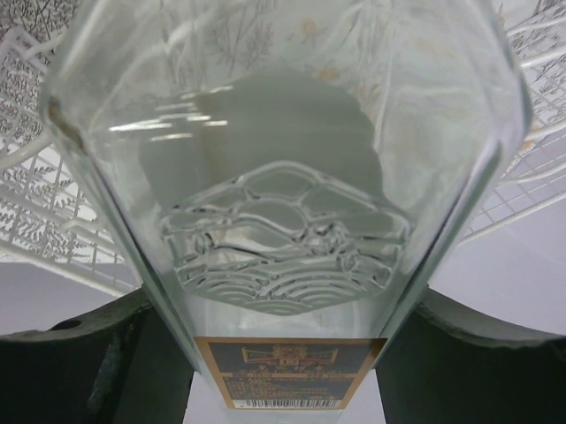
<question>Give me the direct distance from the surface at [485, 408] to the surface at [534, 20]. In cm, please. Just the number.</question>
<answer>34.3</answer>
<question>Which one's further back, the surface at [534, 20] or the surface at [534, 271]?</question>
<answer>surface at [534, 271]</answer>
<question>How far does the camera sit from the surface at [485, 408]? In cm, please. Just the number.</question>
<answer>5.8</answer>
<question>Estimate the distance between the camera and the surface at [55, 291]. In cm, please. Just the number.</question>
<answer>37.9</answer>
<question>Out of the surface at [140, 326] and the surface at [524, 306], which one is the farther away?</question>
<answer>surface at [524, 306]</answer>
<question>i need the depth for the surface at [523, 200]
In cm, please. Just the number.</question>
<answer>42.1</answer>
